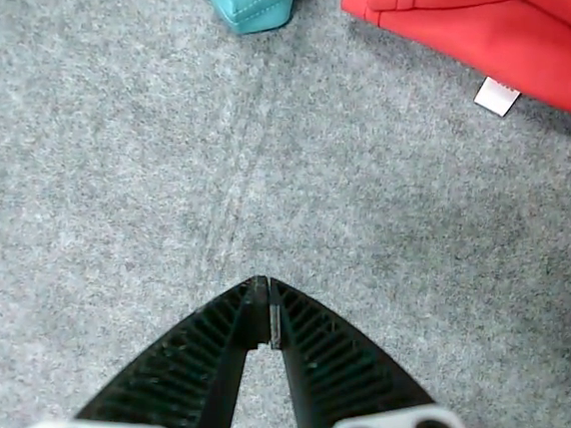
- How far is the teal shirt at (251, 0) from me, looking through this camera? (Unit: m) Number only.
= 0.182
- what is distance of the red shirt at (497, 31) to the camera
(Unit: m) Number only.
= 0.178
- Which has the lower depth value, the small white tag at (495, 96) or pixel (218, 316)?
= pixel (218, 316)
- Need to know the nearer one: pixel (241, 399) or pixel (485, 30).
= pixel (485, 30)
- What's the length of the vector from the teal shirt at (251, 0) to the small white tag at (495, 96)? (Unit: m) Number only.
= 0.110
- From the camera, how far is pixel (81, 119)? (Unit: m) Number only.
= 0.210
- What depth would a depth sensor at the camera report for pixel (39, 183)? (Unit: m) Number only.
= 0.213
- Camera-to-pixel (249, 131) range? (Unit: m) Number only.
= 0.204
